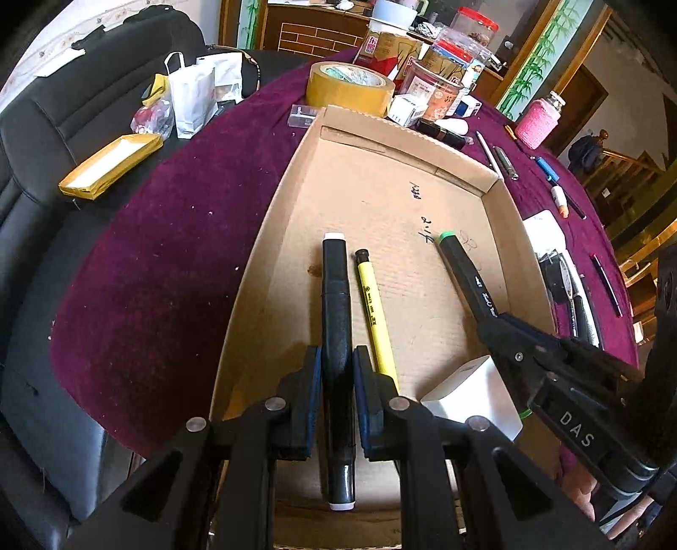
Question: Does the surface at x=140, y=423 lie farther from the camera than the surface at x=504, y=279?
Answer: No.

Question: Measure the straight-line distance from the surface at x=533, y=307 to the surface at x=279, y=428. Report lengths in metres.
Answer: It's about 0.203 metres.

Question: the depth at the surface at x=408, y=319 (metres)?
Answer: It's roughly 0.158 metres from the lens.

